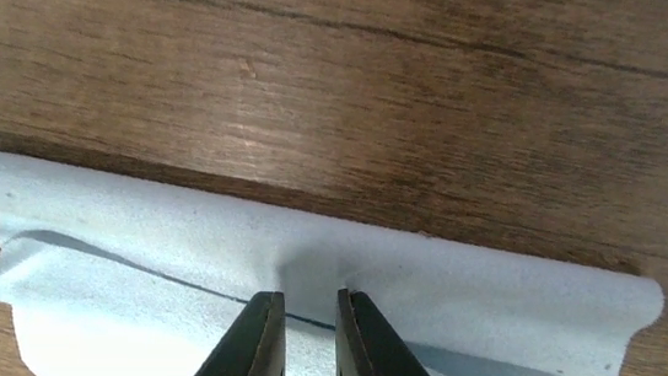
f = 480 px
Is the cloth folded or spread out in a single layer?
The cloth is folded over itself.
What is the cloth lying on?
a brown wooden surface
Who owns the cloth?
can't tell from the photo
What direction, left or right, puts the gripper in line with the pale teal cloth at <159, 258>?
left
